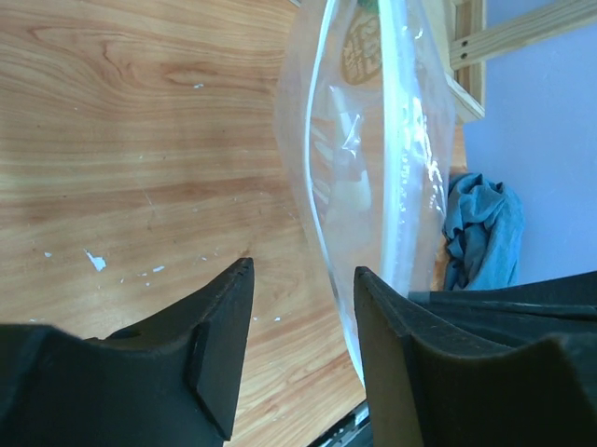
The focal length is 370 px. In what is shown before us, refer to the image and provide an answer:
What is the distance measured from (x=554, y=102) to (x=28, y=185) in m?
0.724

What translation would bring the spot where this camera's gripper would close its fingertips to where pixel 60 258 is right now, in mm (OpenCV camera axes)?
(-154, 2, 79)

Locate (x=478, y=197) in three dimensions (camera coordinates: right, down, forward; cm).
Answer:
(27.0, -4.5, 56.3)

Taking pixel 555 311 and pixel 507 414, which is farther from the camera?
pixel 555 311

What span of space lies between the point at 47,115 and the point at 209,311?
214 millimetres

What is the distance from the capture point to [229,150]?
0.317 m

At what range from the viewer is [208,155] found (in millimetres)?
303

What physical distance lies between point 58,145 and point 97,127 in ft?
0.092

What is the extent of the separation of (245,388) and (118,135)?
230mm

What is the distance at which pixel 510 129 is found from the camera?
0.654 metres

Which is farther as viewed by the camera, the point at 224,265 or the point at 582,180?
the point at 582,180

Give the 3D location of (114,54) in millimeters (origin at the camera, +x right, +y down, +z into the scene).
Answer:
(-135, -122, 256)

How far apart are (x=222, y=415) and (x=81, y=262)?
185mm

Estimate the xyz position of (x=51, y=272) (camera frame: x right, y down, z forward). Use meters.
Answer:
(-0.157, 0.028, 0.225)

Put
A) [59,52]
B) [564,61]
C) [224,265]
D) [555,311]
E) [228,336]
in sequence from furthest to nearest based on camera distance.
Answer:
[564,61]
[224,265]
[59,52]
[555,311]
[228,336]

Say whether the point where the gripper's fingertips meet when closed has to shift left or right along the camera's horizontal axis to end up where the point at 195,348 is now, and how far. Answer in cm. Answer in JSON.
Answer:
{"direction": "left", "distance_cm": 2.2}

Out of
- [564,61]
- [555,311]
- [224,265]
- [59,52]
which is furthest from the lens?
[564,61]

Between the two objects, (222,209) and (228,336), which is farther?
(222,209)

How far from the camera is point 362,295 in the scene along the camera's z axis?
0.416 ft

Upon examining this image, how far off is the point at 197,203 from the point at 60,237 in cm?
9.8

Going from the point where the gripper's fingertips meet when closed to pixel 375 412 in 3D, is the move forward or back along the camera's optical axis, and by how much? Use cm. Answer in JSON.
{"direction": "back", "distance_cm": 4.8}

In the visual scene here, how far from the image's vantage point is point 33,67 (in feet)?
0.731

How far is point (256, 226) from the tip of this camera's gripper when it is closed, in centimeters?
19.0

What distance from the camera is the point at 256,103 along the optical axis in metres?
0.340

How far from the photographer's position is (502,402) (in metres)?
0.044

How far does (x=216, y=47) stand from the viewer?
0.313 m

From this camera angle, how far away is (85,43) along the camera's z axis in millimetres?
243
